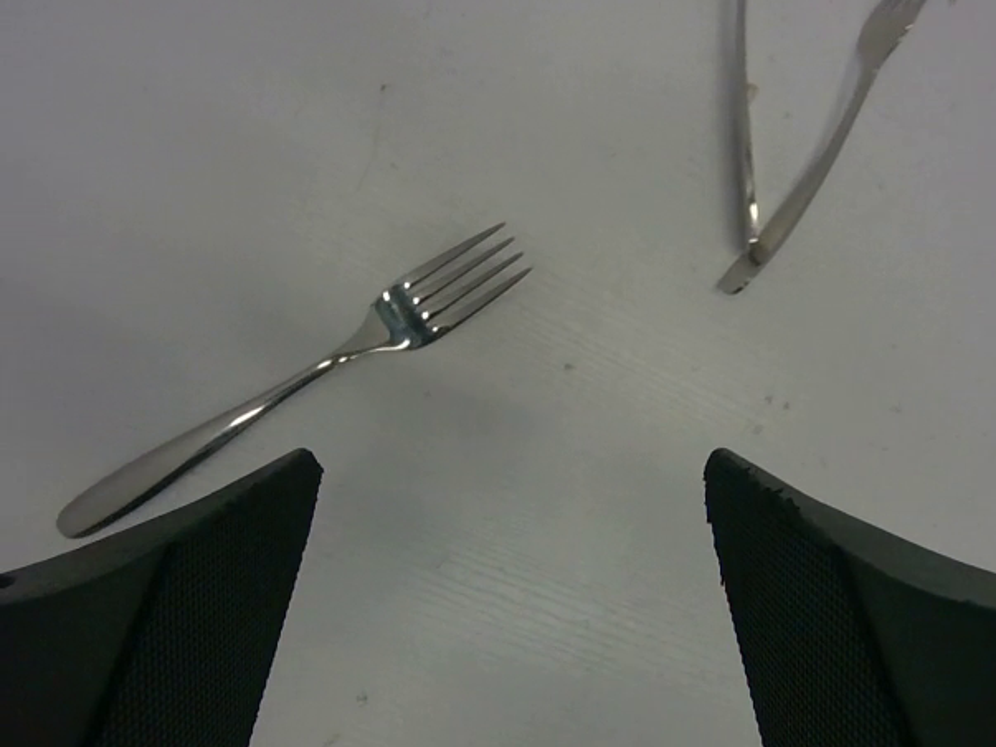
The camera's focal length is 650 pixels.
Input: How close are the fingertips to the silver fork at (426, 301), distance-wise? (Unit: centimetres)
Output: About 11.4 centimetres from the silver fork at (426, 301).
